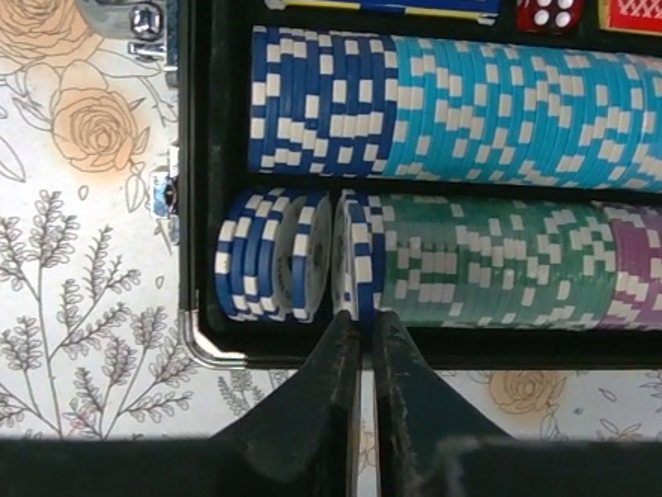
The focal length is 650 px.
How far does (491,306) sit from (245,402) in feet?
0.33

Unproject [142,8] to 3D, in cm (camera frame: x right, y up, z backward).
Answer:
(-4.9, 6.3, -17.3)

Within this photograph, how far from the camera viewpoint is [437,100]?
6.54 inches

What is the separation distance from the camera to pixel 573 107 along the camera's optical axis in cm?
16.9

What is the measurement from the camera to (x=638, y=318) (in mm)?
187

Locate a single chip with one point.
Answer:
(342, 259)

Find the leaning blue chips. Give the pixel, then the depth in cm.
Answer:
(268, 255), 17.7 cm

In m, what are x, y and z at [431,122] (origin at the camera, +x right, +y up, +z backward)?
(0.026, 0.033, -0.167)

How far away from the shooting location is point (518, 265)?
178 mm

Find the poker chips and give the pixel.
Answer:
[569,270]

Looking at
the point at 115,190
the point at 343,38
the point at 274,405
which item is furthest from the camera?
the point at 115,190

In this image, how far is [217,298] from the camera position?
0.18m

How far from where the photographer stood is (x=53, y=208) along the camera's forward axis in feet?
0.70

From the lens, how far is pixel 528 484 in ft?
0.10

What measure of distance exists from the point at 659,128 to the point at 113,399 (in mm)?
195

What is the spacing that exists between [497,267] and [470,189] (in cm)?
3.0

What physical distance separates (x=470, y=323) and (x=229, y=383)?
3.62 inches

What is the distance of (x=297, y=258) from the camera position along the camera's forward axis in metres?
0.18

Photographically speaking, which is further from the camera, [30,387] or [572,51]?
[30,387]

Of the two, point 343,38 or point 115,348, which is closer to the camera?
point 343,38
